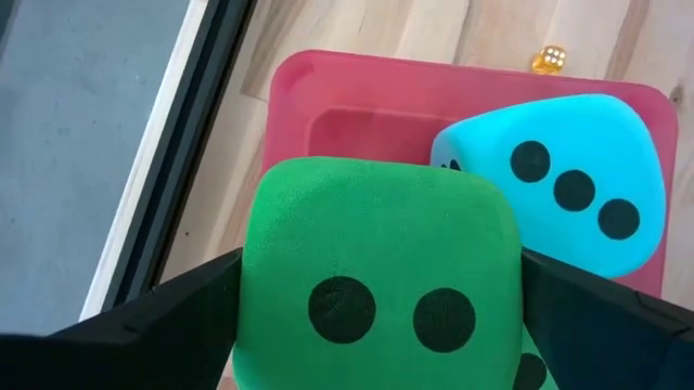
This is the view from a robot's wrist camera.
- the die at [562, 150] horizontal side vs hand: Right.
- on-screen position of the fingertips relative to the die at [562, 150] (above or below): Below.
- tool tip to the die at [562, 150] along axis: 4.5 cm.
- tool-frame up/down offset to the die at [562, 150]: 2.5 cm up.
